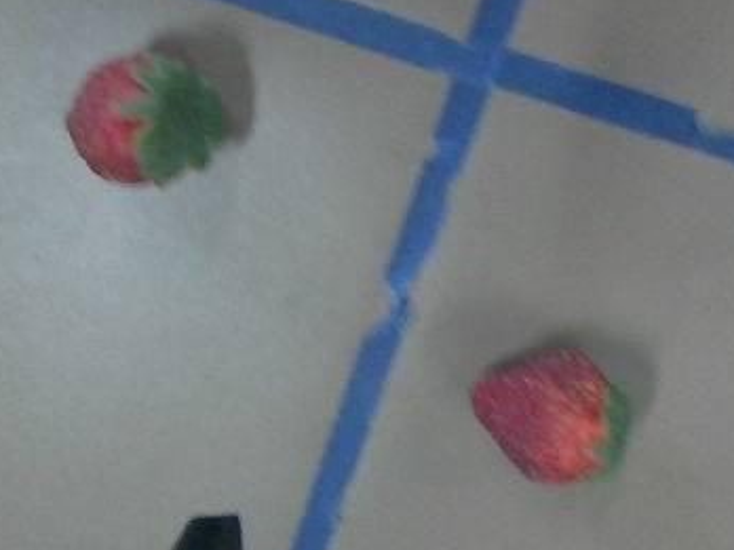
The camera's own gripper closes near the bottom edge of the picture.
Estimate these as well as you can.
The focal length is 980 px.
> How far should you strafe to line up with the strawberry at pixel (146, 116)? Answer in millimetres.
left by 80mm
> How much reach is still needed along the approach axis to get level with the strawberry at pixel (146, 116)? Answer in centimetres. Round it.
~5cm
